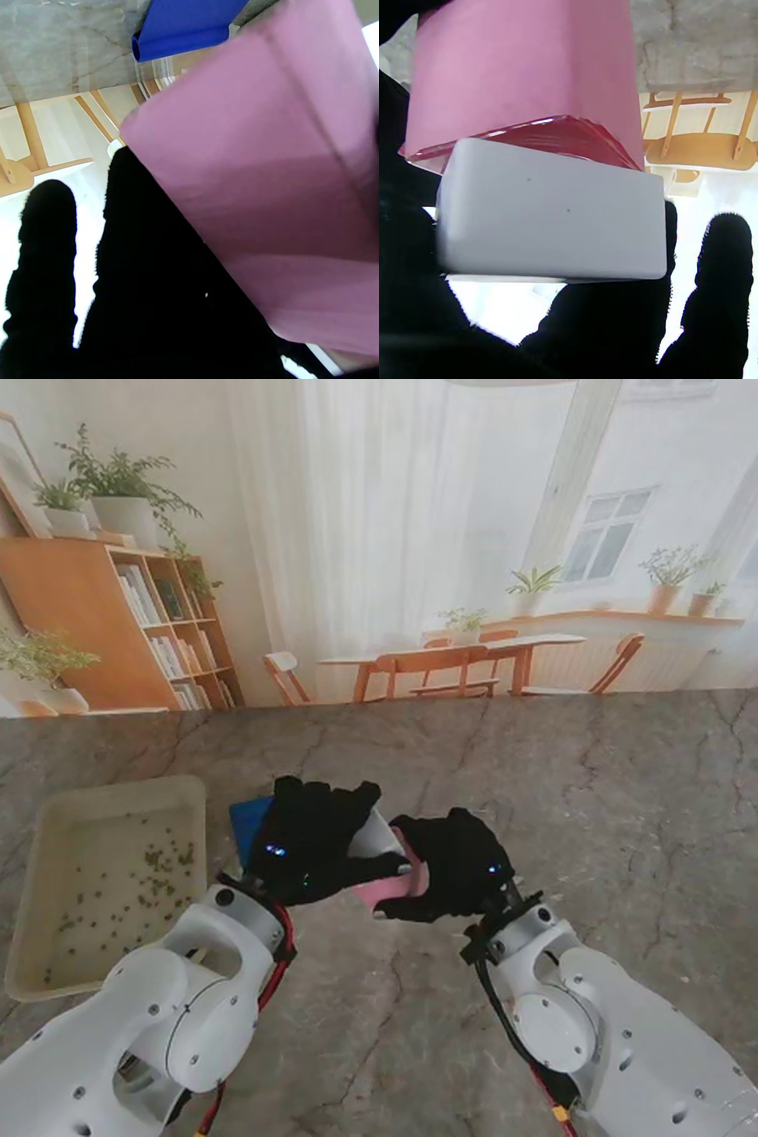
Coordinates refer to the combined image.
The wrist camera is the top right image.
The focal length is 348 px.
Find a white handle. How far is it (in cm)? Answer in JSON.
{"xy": [550, 211], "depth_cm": 8.2}
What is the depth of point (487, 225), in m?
0.07
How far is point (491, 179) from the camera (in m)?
0.08
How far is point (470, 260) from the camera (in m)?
0.07
